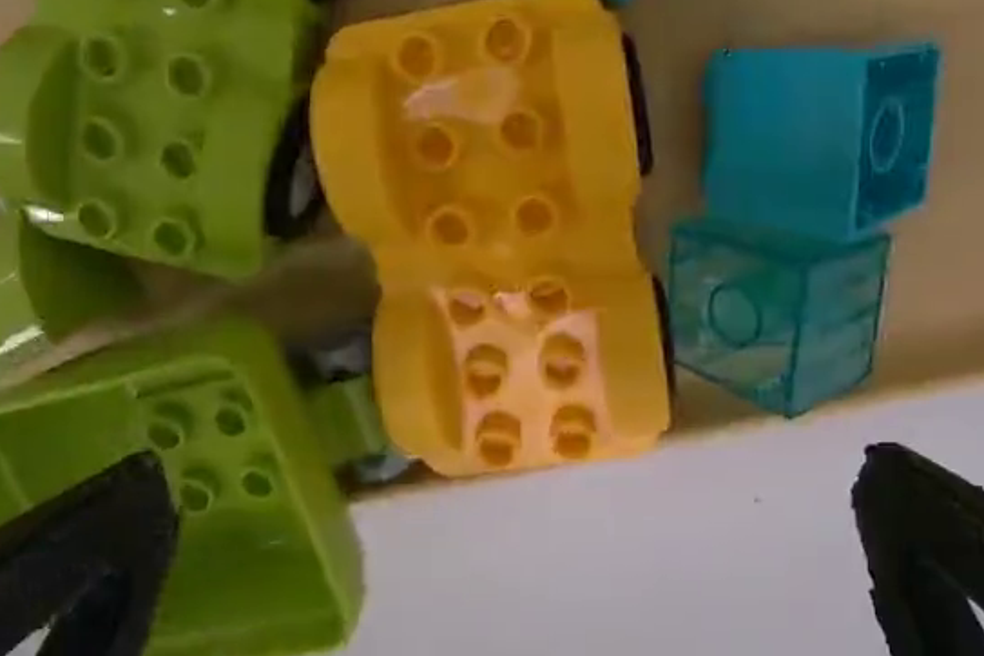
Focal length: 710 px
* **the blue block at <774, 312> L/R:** right
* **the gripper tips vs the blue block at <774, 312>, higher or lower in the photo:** lower
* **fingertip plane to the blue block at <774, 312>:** 4.5 centimetres
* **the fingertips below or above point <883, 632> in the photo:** above
